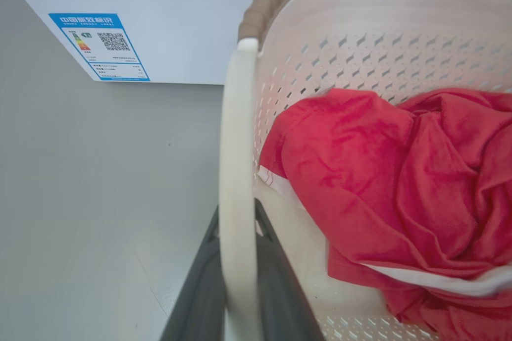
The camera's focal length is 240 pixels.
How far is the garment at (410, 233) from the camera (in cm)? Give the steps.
Real size: about 17.6 cm
Edges: (410, 99), (410, 322)
Size in pixels = 322 - 99 = 223 px
Depth = focal length * real size / size in pixels = 240 * 17.6 / 223 = 18.9 cm
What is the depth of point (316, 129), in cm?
20.6
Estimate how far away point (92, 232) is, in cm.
23.2
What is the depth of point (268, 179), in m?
0.220
